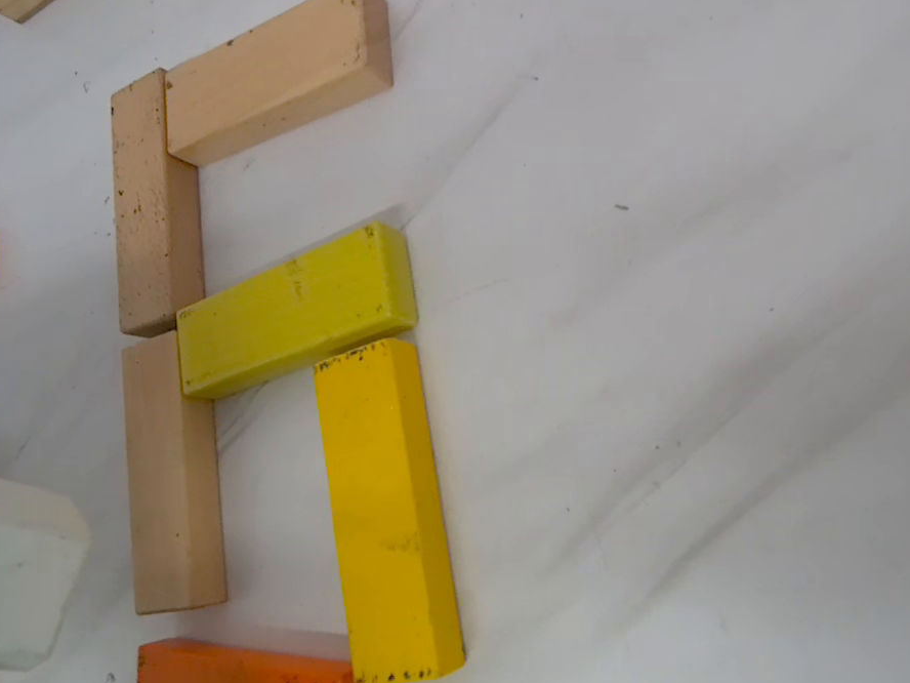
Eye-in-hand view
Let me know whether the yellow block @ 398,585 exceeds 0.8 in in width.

Yes.

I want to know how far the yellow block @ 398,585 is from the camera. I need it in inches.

Its depth is about 7.6 in.

